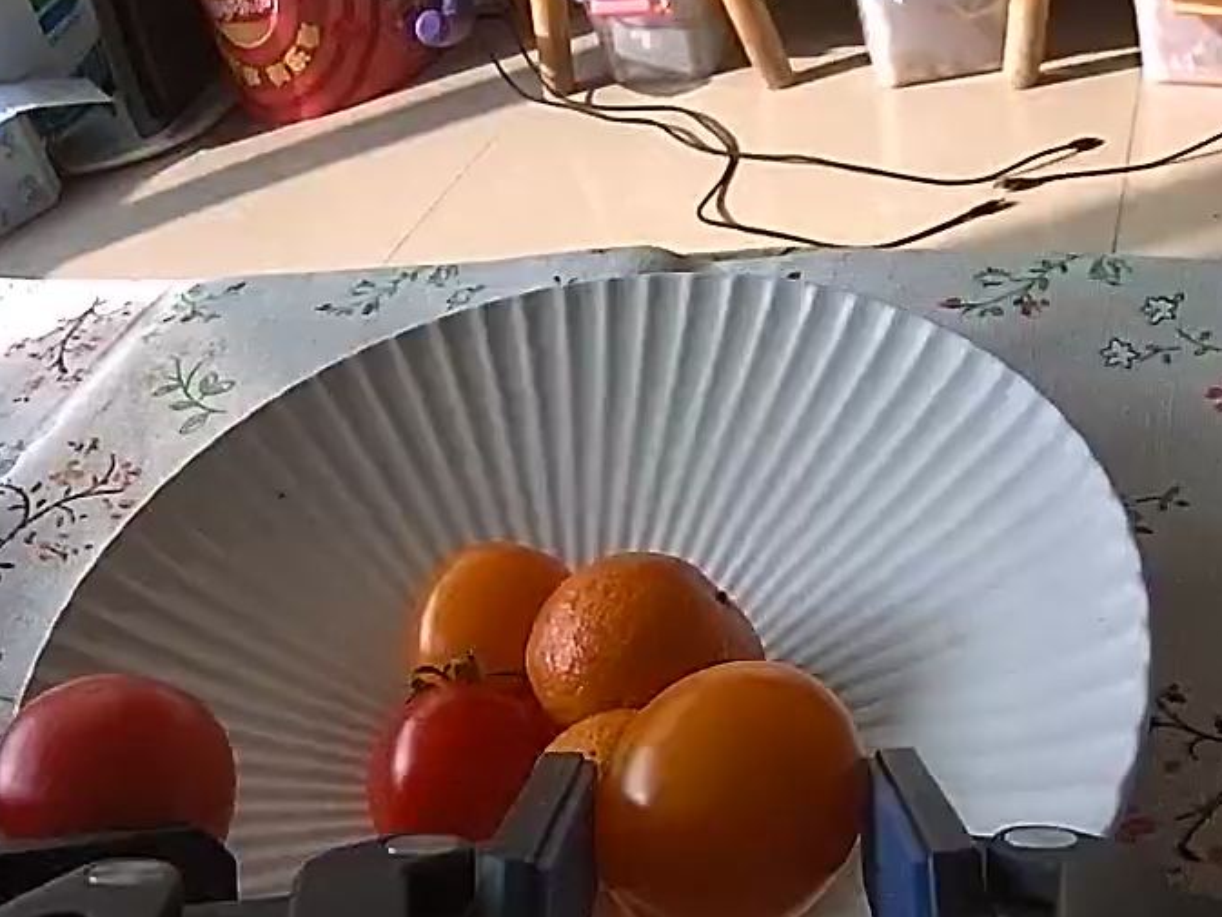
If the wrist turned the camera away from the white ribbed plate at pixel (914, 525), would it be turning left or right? Left
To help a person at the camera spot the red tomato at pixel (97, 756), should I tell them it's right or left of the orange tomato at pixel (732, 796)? Left
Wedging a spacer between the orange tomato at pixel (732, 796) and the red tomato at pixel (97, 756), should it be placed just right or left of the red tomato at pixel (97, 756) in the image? Right
